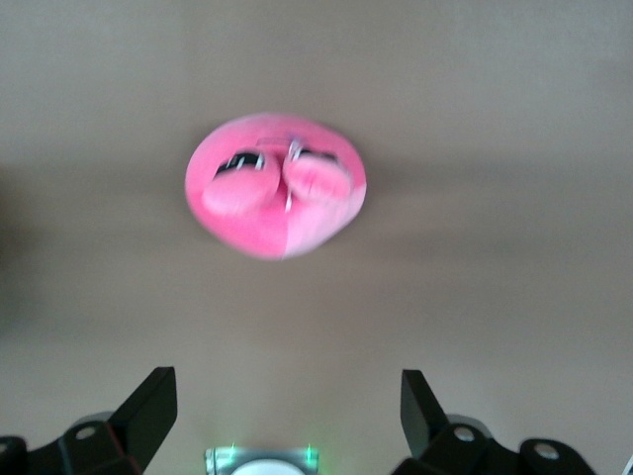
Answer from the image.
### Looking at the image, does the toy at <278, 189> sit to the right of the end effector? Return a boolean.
False

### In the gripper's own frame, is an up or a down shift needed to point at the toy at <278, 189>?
Up.

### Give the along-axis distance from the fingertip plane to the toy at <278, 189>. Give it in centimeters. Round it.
Around 16 cm.

